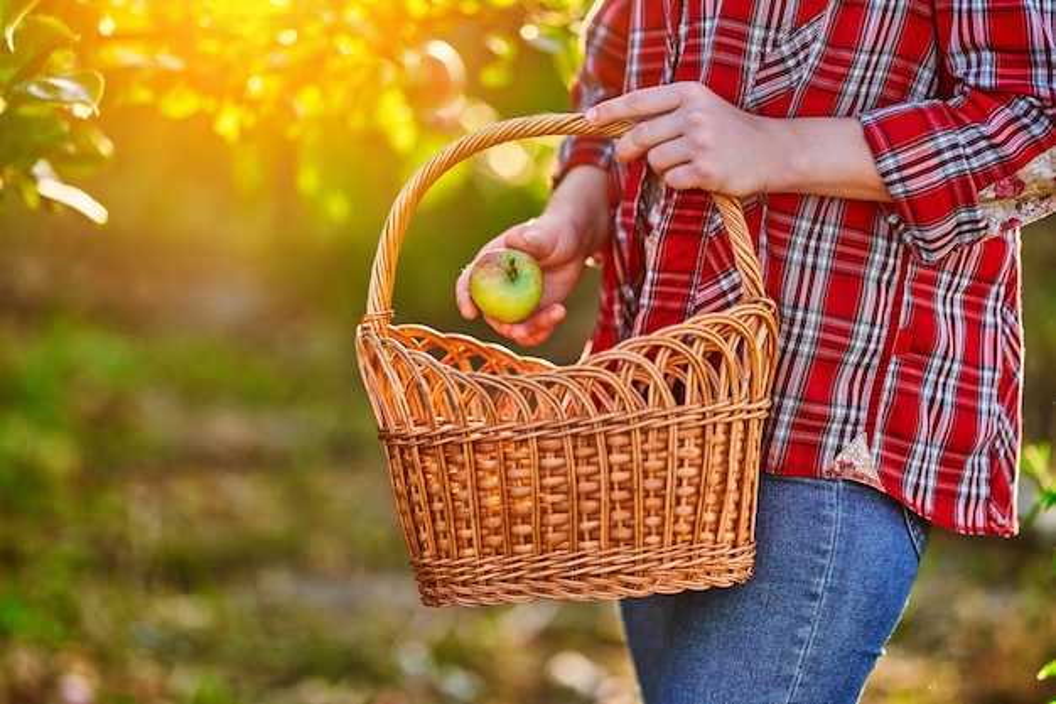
* **width of the wicker basket at (569,436) (metres):** 0.33
* **width of the green apple at (506,284) (metres):** 0.07
* **the basket handle at (511,134) camera depth (metres):** 1.68
